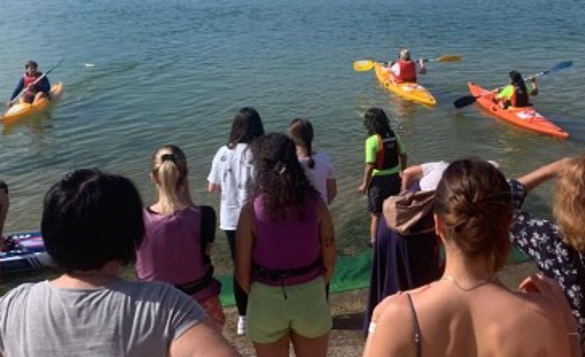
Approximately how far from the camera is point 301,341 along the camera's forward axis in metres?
4.40

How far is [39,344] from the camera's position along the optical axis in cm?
252

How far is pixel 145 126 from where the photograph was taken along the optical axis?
57.9 feet

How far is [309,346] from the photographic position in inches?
174

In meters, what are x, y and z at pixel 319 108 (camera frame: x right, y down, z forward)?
(0.64, -1.66, 18.47)

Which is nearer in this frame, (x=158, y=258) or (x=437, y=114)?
(x=158, y=258)

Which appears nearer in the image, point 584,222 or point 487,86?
point 584,222

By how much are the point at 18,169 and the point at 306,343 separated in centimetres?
1153

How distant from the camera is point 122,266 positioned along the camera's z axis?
260 centimetres

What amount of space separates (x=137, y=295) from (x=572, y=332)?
1.35m

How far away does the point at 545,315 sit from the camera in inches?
94.4

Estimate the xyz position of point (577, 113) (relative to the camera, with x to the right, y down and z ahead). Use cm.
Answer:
(612, -138, 1624)

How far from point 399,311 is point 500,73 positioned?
65.9 ft

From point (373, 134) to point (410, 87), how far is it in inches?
432

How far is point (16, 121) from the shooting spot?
708 inches

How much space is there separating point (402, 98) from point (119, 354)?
53.4 feet

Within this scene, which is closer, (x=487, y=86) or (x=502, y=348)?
(x=502, y=348)

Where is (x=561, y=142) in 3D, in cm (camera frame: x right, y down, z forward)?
(496, -65, 1401)

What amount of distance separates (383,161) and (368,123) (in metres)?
0.43

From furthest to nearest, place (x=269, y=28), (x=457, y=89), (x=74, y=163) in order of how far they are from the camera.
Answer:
(x=269, y=28)
(x=457, y=89)
(x=74, y=163)

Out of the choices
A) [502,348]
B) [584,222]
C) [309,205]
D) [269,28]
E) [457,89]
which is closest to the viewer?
[502,348]

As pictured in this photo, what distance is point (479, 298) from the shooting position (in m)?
2.41

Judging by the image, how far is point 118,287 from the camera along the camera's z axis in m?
2.51
